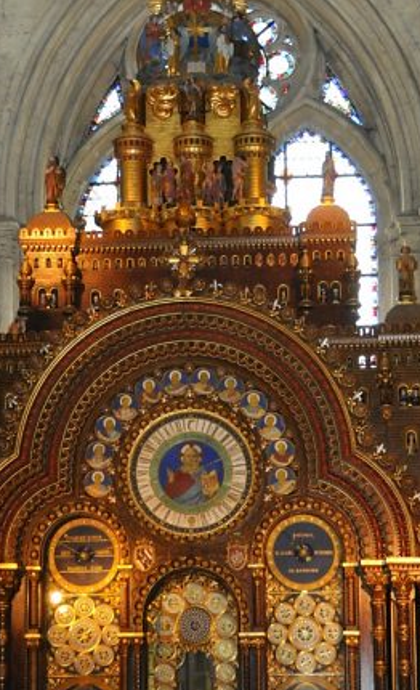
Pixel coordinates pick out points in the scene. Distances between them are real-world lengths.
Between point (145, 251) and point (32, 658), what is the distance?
5.36 metres

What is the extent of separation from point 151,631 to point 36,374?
3.31 meters

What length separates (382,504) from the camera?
22.7 meters

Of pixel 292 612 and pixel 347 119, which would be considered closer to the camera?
pixel 292 612

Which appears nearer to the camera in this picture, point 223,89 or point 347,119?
point 223,89

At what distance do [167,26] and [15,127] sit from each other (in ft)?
12.4

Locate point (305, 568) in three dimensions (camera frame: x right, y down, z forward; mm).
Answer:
(1112, 2607, 22917)

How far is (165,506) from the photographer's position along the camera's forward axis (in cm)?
2320

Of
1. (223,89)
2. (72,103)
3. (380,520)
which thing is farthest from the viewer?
(72,103)

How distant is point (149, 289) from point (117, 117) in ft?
31.7

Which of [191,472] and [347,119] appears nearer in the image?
[191,472]

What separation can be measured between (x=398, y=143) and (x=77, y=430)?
31.1ft

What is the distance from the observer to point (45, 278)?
24.9 meters

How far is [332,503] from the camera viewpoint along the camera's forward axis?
2293 cm

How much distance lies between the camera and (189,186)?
84.2 feet

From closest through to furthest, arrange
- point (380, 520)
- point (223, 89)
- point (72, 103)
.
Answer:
point (380, 520) → point (223, 89) → point (72, 103)

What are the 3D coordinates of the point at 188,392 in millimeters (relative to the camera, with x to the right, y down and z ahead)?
(-258, 563, 23415)

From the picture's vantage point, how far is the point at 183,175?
1015 inches

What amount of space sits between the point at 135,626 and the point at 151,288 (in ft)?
13.0

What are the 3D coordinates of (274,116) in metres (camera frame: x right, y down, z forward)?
(1.05, -3.71, 32.02)

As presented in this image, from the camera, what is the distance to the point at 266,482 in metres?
23.2

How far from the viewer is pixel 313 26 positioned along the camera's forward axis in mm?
31781

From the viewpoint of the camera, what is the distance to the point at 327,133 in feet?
106
